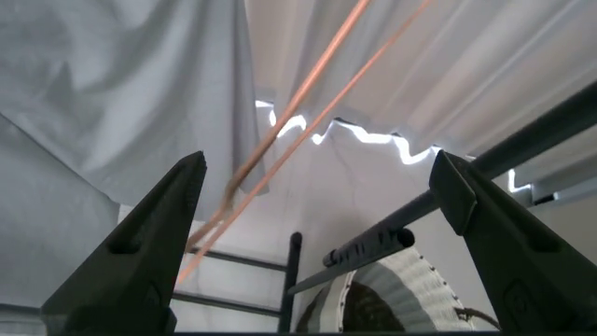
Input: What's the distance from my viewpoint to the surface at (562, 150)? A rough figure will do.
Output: approximately 1.3 m
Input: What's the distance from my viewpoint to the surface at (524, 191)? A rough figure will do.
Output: approximately 1.5 m
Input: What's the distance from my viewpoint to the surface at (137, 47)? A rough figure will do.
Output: approximately 0.3 m
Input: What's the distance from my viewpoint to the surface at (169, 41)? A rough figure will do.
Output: approximately 0.3 m
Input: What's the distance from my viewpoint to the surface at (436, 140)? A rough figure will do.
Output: approximately 1.3 m
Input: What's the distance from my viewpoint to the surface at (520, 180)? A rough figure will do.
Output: approximately 1.5 m
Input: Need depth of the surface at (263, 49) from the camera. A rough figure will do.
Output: approximately 1.1 m
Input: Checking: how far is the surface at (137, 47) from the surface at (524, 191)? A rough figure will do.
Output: approximately 1.8 m
